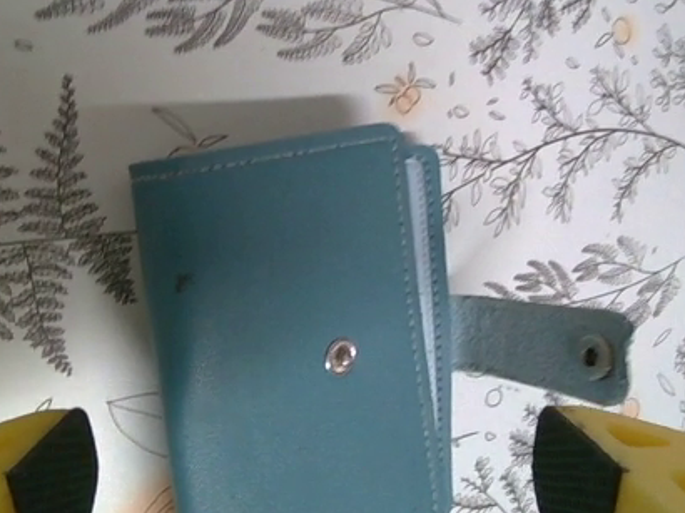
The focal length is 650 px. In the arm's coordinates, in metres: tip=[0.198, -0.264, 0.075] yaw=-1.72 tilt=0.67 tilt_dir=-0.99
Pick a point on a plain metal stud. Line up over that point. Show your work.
Plain metal stud: pixel (341, 356)
Where the gripper would land: (203, 368)
Gap right in the image ≈ 0.035 m
Gap up in the image ≈ -0.003 m
Image right, in the arm's axes = (cos(yaw), sin(yaw)) = (cos(-1.72), sin(-1.72)) = (-0.149, -0.989)
Image up, in the arm's axes = (-sin(yaw), cos(yaw)) = (0.989, -0.149)
Move = gap right × image right + gap up × image up = 0.035 × (-0.149, -0.989) + (-0.003) × (0.989, -0.149) = (-0.008, -0.034) m
New position = tip + move = (0.198, -0.264) + (-0.008, -0.034) = (0.190, -0.298) m
Length of the move = √((-0.008)² + (-0.034)²) = 0.035 m
Lined up before the move (within 0.02 m)? 0.035 ≥ 0.02, so no
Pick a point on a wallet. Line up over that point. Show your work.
Wallet: pixel (279, 350)
Where the gripper would land: (203, 368)
Gap right in the image ≈ 0.018 m
Gap up in the image ≈ 0.001 m
Image right, in the arm's axes = (cos(yaw), sin(yaw)) = (cos(-1.72), sin(-1.72)) = (-0.149, -0.989)
Image up, in the arm's axes = (-sin(yaw), cos(yaw)) = (0.989, -0.149)
Move = gap right × image right + gap up × image up = 0.018 × (-0.149, -0.989) + 0.001 × (0.989, -0.149) = (-0.002, -0.018) m
New position = tip + move = (0.198, -0.264) + (-0.002, -0.018) = (0.196, -0.282) m
Length of the move = √((-0.002)² + (-0.018)²) = 0.018 m
Lined up before the move (within 0.02 m)? 0.018 < 0.02, so yes
